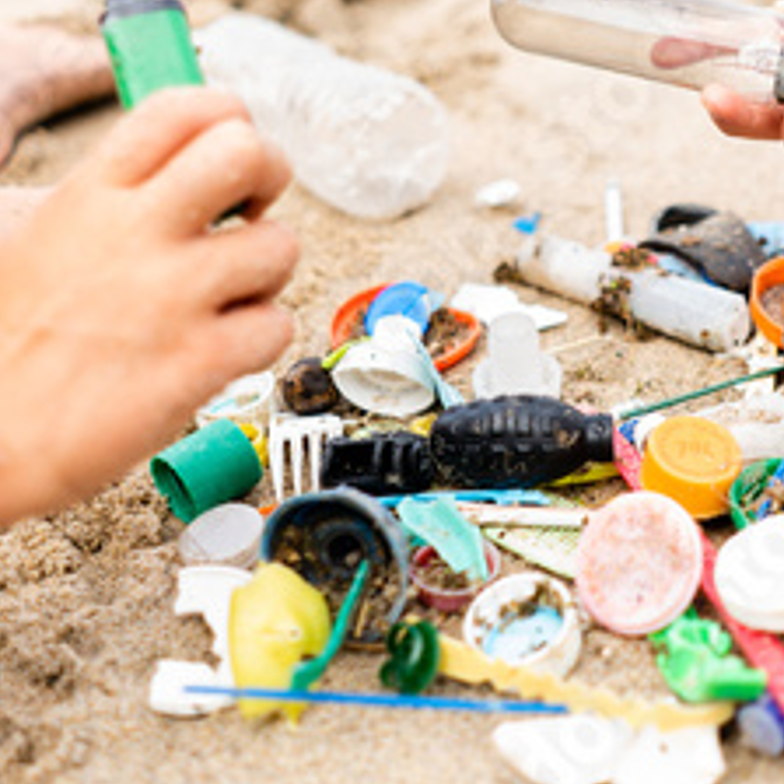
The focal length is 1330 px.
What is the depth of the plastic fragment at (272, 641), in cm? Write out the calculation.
Edges: (275, 562), (268, 715)
Physical span: about 4.1 cm
Span in the image = sqrt((275 - 268)^2 + (715 - 562)^2) = 153 px
Depth = focal length * physical span / span in the image = 1330 * 4.1 / 153 = 35.6 cm
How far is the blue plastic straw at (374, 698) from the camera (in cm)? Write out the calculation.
Edges: (185, 689), (566, 710)
Physical span: about 10.0 cm
Span in the image = sqrt((566 - 185)^2 + (710 - 689)^2) = 382 px
Depth = focal length * physical span / span in the image = 1330 * 10.0 / 382 = 34.8 cm
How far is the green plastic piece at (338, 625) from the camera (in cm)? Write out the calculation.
Edges: (370, 565), (294, 690)
Physical span: about 3.9 cm
Span in the image = sqrt((370 - 294)^2 + (690 - 565)^2) = 146 px
Depth = focal length * physical span / span in the image = 1330 * 3.9 / 146 = 35.5 cm
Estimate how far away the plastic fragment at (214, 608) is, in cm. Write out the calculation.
Edges: (208, 564), (187, 718)
Physical span: about 4.2 cm
Span in the image = sqrt((208 - 187)^2 + (718 - 564)^2) = 155 px
Depth = focal length * physical span / span in the image = 1330 * 4.2 / 155 = 36.0 cm
